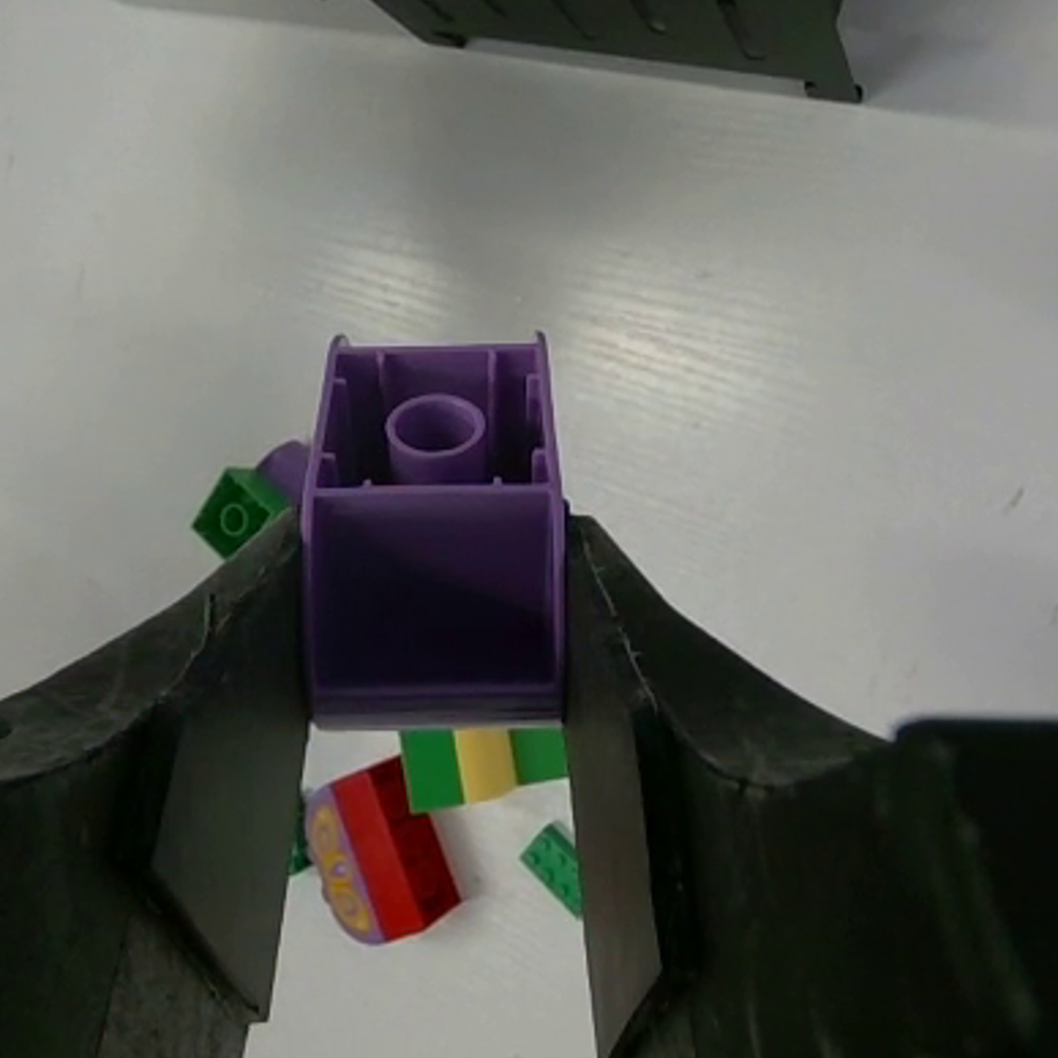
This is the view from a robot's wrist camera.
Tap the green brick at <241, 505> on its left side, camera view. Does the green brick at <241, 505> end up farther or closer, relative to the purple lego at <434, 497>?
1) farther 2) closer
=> 2
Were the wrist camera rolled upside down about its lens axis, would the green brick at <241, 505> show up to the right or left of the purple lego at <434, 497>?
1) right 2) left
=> 1
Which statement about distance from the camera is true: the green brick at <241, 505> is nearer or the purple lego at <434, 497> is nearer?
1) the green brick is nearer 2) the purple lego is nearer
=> 2
